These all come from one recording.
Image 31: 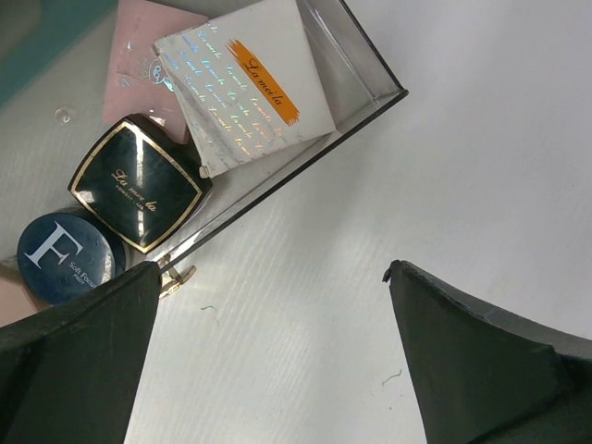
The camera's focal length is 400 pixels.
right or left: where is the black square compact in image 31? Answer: Left.
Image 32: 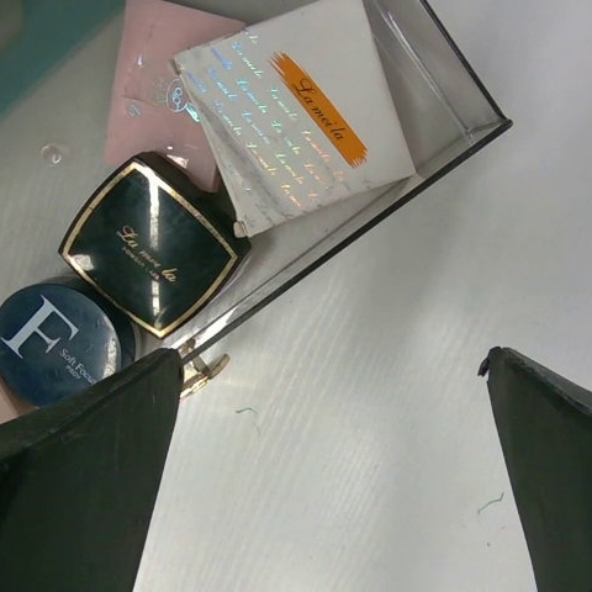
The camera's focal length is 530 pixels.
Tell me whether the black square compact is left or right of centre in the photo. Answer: Left.
